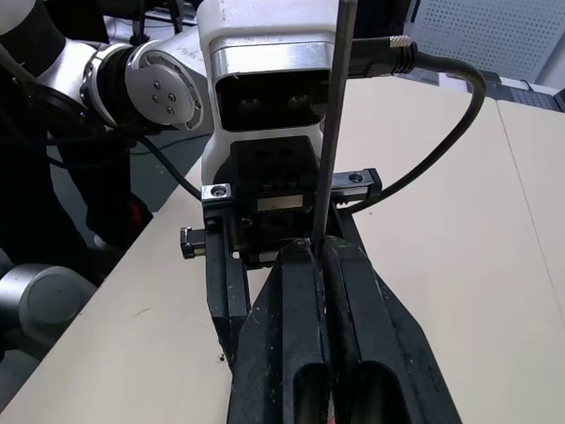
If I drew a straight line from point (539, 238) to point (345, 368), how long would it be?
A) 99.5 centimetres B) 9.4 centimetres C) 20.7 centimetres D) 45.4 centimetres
D

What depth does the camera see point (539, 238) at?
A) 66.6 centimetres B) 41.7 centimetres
B

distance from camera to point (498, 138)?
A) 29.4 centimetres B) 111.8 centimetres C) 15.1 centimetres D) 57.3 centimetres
D

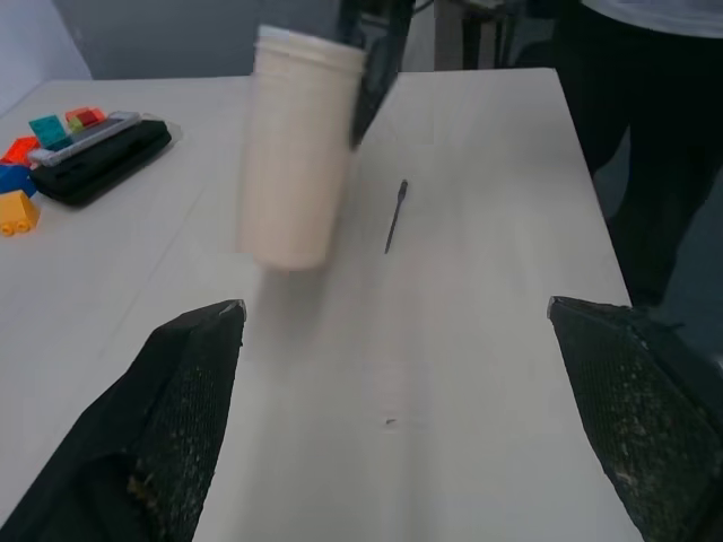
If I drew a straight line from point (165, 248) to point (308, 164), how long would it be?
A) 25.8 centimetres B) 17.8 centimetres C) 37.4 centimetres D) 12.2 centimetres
A

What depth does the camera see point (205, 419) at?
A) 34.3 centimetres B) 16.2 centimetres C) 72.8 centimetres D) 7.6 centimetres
D

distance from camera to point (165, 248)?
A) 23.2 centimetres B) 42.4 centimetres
B

